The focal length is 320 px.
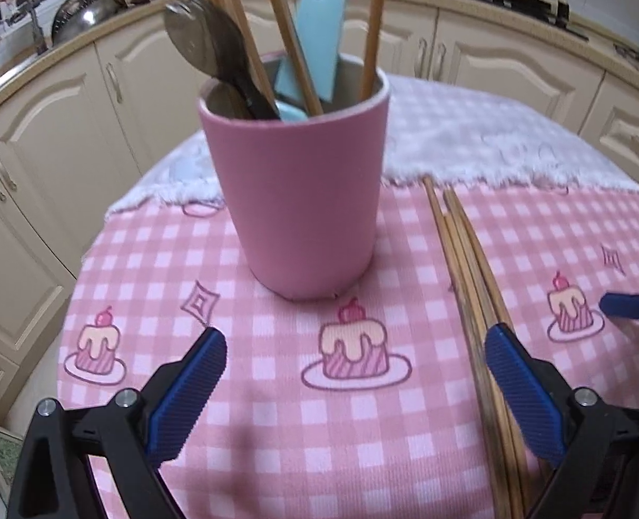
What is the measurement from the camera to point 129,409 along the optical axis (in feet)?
0.226

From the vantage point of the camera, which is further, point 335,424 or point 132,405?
point 335,424

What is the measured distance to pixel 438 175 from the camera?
23.4 cm

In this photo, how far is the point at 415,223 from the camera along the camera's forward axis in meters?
0.213

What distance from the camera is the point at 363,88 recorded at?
0.129m

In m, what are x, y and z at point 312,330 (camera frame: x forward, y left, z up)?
(0.172, 0.004, -0.038)

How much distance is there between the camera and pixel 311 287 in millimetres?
173

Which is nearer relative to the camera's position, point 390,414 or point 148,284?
point 390,414

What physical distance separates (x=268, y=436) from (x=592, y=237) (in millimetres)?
275

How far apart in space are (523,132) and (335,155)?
29.0cm

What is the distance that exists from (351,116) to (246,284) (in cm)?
12.2

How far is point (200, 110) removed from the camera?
0.109 meters

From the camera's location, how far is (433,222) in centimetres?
21.3

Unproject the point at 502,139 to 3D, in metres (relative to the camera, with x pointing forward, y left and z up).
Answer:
(0.270, -0.181, 0.119)

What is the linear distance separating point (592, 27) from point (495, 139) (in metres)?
1.073

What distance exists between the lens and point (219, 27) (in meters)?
0.108

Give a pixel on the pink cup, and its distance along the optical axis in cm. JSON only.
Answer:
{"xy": [299, 197], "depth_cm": 12.2}

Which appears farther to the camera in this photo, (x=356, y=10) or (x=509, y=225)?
(x=356, y=10)
